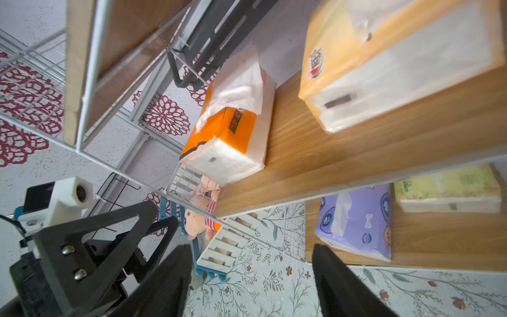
Question: If the camera were focused on the yellow-orange tissue pack @ x=388, y=52, would switching to the purple pack @ x=352, y=228 mean focusing nearer?
Answer: no

Question: From the camera's own point of view, is the purple pack @ x=352, y=228 toward its left or right?
Answer: right

Question: Measuring x from the photo's centre, increasing to the left, is the purple pack @ x=352, y=228's horizontal error positive or negative?
Answer: negative

Question: If a vertical line through the gripper splits the frame and I delete the piece lacking the yellow-orange tissue pack @ x=388, y=52, is it the left or right piece that gets deleted?
Answer: left

